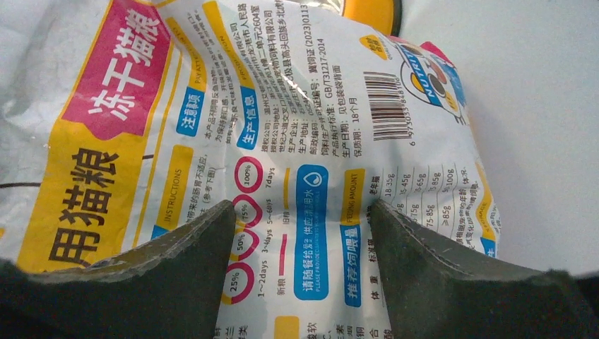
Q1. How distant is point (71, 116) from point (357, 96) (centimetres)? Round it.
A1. 13 centimetres

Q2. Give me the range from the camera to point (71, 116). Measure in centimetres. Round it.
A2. 13 centimetres

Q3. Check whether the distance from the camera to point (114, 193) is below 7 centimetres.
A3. No

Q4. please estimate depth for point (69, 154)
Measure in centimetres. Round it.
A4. 13 centimetres

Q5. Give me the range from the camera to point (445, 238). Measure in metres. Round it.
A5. 0.09 metres

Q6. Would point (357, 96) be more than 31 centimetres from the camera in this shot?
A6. No

